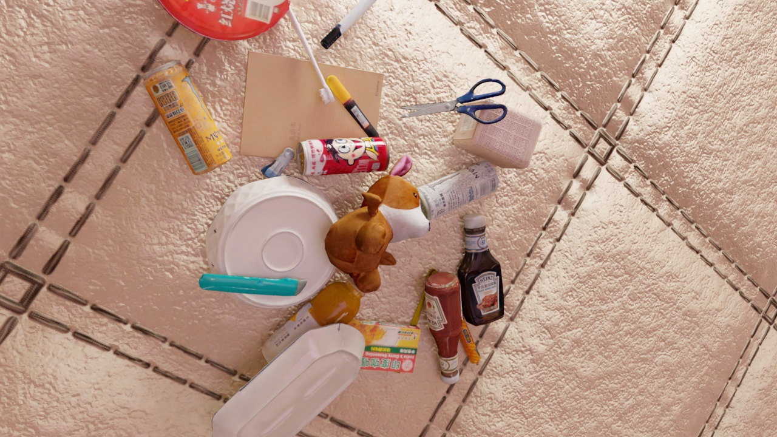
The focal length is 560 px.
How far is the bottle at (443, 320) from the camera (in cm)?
95.6
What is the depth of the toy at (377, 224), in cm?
82.9
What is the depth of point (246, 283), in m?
0.782
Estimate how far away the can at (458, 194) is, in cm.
93.1
